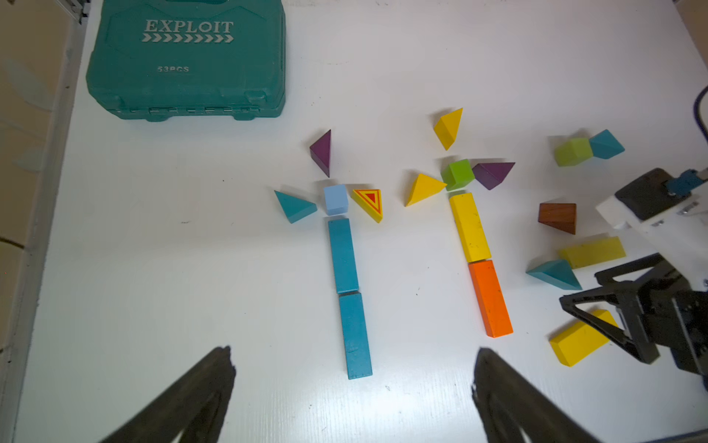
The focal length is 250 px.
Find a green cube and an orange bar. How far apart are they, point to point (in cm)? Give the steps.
Green cube: pixel (458, 174), depth ≈ 34.5 cm
Orange bar: pixel (491, 299), depth ≈ 32.3 cm
Difference in the image plane ≈ 16.1 cm
Depth difference = 34.5 − 32.3 = 2.2 cm
Straight-line distance = √(difference in the image plane² + depth difference²) = √(16.1² + 2.2²) = 16.2 cm
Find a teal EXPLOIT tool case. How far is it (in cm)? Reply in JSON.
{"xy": [183, 61], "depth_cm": 32.9}
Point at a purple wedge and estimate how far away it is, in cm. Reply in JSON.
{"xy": [321, 152], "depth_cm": 34.0}
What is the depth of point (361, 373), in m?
0.291
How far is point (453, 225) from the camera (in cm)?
35.7
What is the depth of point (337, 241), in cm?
32.7
